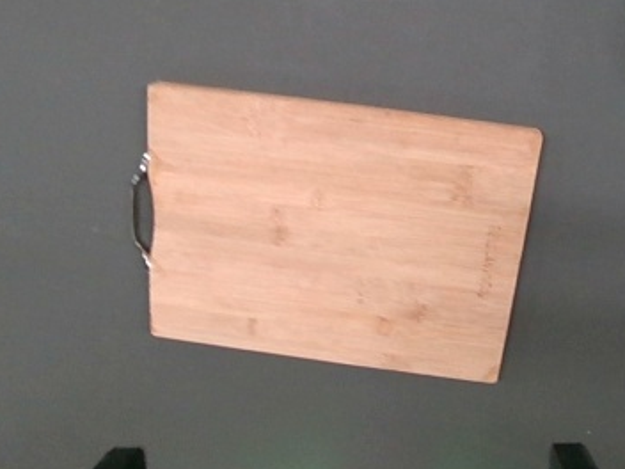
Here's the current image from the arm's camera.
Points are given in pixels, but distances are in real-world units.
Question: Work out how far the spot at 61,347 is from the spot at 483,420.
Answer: roughly 423 millimeters

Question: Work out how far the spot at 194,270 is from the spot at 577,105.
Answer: roughly 367 millimeters

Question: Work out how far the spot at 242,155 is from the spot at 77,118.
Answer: roughly 153 millimeters

